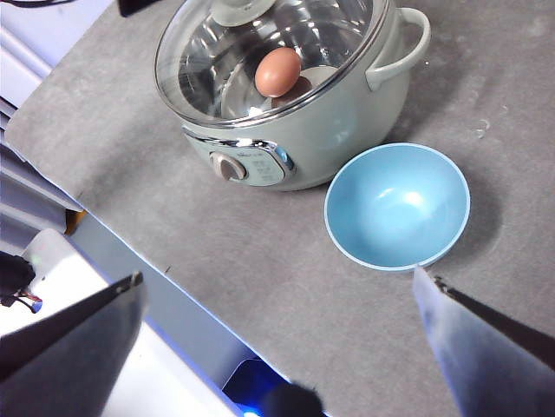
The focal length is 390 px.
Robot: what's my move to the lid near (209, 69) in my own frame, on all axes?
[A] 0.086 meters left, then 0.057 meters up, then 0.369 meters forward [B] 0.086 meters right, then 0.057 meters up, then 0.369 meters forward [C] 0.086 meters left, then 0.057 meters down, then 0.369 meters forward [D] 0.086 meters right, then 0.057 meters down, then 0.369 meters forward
A
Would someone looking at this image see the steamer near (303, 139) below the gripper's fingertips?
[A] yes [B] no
B
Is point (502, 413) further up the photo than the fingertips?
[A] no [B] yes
A
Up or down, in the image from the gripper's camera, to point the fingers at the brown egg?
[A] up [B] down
A
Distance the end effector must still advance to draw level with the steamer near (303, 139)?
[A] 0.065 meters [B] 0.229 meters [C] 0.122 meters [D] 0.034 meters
B
